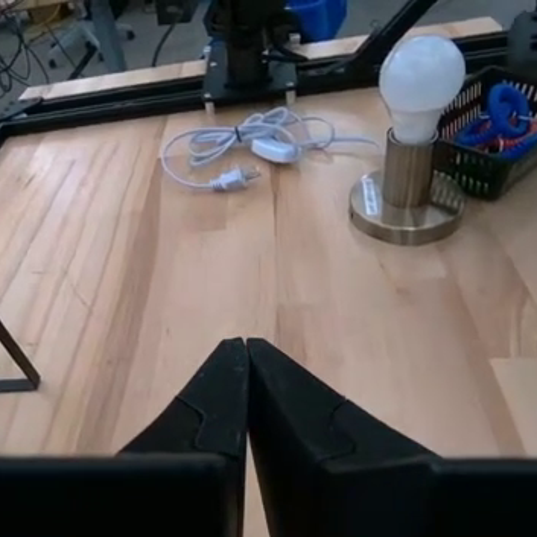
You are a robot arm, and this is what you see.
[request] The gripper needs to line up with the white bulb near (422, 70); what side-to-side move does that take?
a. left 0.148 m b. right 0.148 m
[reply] b
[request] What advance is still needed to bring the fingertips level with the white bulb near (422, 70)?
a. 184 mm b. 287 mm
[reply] b
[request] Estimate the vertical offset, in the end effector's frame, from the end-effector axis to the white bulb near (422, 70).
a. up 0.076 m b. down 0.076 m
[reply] a
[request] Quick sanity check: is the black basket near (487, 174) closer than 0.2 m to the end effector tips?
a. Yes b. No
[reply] b
